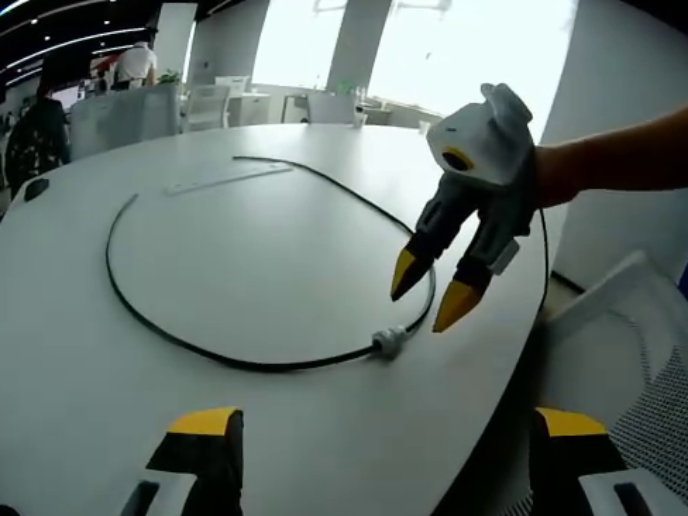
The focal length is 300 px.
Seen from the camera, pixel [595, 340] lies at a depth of 225 mm.
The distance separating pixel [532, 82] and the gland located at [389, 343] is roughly 2659 mm.
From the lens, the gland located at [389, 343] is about 248 mm away.
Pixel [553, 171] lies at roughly 210 mm from the camera.
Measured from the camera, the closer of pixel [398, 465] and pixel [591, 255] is pixel [398, 465].
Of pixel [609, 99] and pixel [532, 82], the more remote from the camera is pixel [532, 82].
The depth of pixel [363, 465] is 166 mm.
